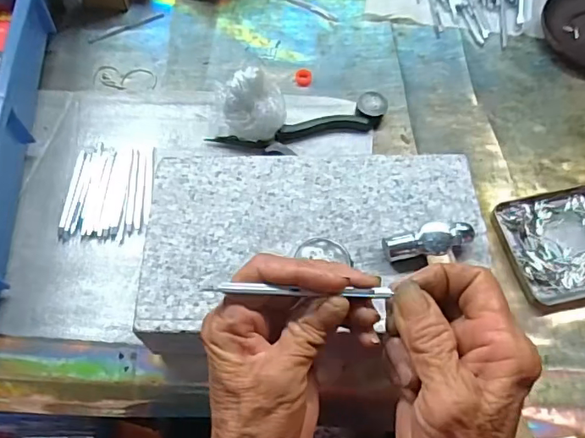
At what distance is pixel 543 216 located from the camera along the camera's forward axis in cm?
45.7

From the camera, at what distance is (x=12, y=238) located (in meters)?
0.435

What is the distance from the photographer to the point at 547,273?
0.431 m

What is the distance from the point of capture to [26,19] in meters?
0.464

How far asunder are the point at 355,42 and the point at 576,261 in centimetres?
31.8

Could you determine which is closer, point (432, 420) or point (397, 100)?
point (432, 420)

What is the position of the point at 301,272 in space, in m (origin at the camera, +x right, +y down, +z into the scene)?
(0.004, 0.025, 0.230)

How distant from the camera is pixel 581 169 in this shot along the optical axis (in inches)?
19.04

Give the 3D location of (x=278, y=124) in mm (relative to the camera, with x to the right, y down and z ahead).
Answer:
(-13, -90, 473)

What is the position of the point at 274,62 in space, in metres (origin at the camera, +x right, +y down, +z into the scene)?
(-0.020, -0.174, 0.545)

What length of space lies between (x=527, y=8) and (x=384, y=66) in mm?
181

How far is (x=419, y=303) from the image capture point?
23.2 centimetres

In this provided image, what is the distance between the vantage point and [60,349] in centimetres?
40.0

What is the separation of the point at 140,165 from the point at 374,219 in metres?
0.239

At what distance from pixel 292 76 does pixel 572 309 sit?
347 mm

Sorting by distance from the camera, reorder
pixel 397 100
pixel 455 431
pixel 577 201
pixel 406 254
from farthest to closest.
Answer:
pixel 397 100
pixel 577 201
pixel 406 254
pixel 455 431

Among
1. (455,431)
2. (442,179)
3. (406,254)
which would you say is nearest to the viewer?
(455,431)

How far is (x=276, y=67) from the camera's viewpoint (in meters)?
0.541

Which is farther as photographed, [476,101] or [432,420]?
[476,101]

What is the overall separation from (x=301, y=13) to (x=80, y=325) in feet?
1.383

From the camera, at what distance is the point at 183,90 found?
519 mm

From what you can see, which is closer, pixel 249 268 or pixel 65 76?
pixel 249 268
